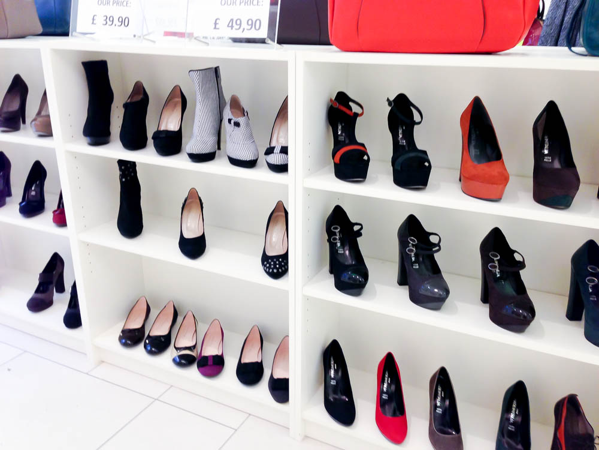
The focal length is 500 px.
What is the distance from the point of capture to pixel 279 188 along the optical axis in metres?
1.83

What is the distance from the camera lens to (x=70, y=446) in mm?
1672

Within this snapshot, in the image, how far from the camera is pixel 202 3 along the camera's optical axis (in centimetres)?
143

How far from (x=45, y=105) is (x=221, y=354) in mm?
1244

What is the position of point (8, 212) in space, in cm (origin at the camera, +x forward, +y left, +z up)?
(218, 125, 6)

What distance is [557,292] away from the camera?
4.95 ft

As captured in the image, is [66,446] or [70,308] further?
[70,308]

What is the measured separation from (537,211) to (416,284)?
15.1 inches

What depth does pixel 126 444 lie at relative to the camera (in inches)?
66.1

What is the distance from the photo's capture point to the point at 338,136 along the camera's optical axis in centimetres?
152

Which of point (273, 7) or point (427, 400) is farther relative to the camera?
point (427, 400)

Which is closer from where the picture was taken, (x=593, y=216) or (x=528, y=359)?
(x=593, y=216)

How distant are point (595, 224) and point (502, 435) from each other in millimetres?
698

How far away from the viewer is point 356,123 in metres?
1.60

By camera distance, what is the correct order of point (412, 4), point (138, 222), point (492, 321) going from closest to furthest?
point (412, 4), point (492, 321), point (138, 222)

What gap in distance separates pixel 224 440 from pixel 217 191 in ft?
2.97

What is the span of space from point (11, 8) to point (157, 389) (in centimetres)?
150

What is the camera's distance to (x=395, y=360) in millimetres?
1741

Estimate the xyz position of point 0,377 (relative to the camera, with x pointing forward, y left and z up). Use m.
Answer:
(2.00, 1.18, -0.60)

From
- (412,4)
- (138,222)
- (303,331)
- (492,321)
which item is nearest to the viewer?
(412,4)

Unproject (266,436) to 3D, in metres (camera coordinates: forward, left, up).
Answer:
(1.73, 0.11, -0.72)

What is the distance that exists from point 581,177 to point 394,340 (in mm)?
798

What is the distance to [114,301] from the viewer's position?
6.99ft
